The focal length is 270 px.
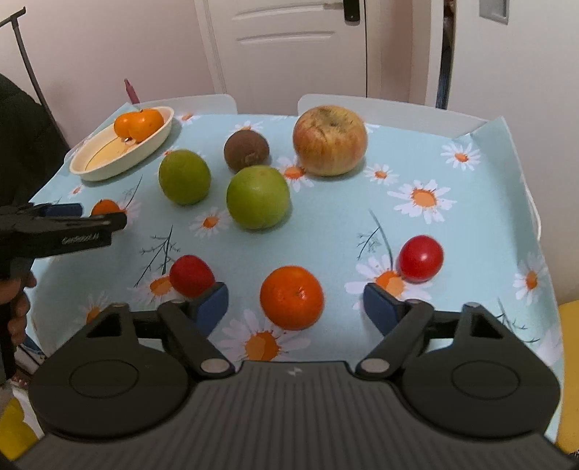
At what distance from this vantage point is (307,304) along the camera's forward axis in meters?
0.154

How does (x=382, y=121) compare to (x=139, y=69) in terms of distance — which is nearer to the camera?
(x=382, y=121)

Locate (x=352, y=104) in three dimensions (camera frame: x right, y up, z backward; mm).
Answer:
(82, 172, -321)

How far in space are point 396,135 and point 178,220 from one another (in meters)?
0.274

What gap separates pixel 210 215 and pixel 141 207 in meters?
0.097

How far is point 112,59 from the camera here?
706 millimetres

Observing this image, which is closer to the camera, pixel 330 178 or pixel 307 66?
pixel 330 178

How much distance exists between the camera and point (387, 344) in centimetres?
6.8

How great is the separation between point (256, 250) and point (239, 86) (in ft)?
4.400

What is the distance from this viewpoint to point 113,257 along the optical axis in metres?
0.228

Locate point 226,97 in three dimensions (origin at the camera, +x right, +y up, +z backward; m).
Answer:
(-0.101, 0.215, -0.382)

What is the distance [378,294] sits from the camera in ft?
0.399

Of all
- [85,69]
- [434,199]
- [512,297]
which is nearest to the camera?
[512,297]

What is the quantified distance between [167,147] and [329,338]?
35.2 centimetres

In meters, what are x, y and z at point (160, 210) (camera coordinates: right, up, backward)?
(-0.137, 0.026, -0.266)

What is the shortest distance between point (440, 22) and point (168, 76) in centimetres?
116.6

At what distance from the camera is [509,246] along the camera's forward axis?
17.9cm

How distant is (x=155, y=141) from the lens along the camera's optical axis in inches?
13.28

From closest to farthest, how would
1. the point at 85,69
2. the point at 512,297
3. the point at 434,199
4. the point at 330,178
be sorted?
the point at 512,297 → the point at 434,199 → the point at 330,178 → the point at 85,69

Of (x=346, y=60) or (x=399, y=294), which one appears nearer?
(x=399, y=294)

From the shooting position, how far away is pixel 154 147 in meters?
0.341

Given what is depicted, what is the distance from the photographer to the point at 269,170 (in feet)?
0.693

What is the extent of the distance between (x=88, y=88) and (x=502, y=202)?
1.147 m
